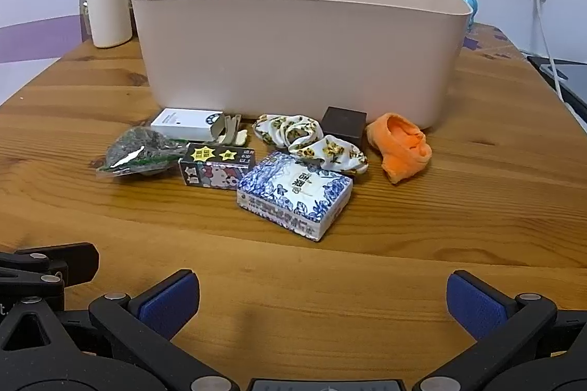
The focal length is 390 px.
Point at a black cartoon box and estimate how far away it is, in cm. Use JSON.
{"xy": [217, 168], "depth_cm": 26.1}
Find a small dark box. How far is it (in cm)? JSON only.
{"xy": [344, 123], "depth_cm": 29.5}
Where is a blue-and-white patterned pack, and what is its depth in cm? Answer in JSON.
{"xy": [295, 201], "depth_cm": 24.0}
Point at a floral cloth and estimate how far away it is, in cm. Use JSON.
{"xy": [313, 144], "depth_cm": 25.7}
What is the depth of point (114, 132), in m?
0.321
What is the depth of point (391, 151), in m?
0.286
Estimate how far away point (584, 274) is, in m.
0.232
